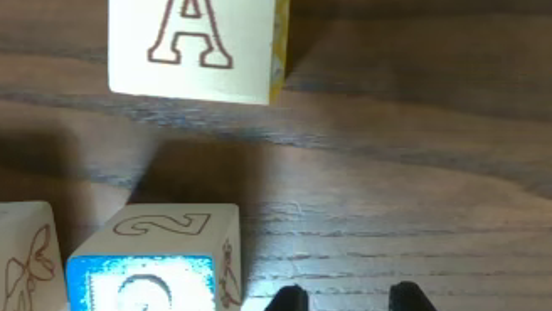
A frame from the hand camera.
Prompt: Guess how far pixel (175, 219) is from the lens. Use a full sentence.
Response: Along the camera's viewing axis, pixel (175, 219) is 0.130m out.

Prompt: Is pixel (334, 158) nearer to the point the photo was taken from than pixel (189, 37)?
Response: no

Prompt: Pixel (113, 42): more than 0.15m from the lens or not?
Response: no

Prompt: Distance from camera to pixel (39, 163): does it exceed 0.2m?
Response: no

